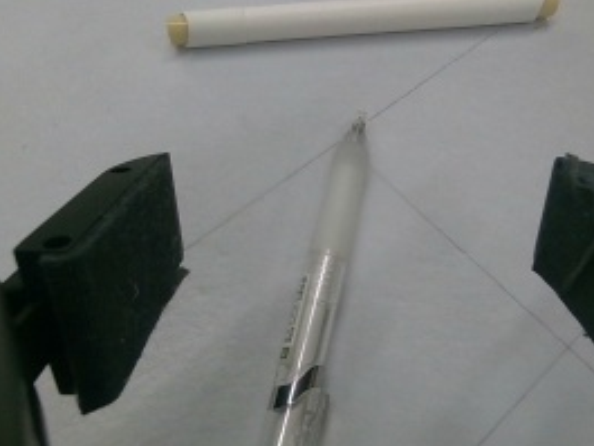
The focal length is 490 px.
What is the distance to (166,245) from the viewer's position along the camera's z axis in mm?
102

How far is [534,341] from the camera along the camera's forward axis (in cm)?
12.7

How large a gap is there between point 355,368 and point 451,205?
2.33 inches

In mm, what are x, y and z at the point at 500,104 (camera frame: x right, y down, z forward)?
(72, -42, 167)

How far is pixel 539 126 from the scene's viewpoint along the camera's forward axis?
16.2cm

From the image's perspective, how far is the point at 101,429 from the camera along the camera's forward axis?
4.88 inches

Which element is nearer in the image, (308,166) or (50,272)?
(50,272)

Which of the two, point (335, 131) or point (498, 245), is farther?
point (335, 131)

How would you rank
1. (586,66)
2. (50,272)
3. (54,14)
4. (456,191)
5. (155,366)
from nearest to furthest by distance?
(50,272), (155,366), (456,191), (586,66), (54,14)

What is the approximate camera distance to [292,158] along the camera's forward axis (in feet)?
0.529

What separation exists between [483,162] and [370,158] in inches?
1.45

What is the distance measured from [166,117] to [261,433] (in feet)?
0.358

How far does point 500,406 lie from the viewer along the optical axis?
0.394 feet

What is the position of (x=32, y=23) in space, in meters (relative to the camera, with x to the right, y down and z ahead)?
(-0.105, -0.079, 0.200)

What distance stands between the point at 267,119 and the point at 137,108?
0.047 m

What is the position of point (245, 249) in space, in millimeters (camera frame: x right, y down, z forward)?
(-15, 8, 146)

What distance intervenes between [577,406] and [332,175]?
0.310 ft

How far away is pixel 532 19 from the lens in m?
0.181

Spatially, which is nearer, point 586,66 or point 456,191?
point 456,191

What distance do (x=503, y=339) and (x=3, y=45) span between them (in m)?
0.207

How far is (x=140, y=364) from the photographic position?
13.1 cm

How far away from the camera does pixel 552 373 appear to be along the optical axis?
0.404 feet

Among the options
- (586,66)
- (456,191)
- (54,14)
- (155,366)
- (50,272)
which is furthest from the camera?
(54,14)
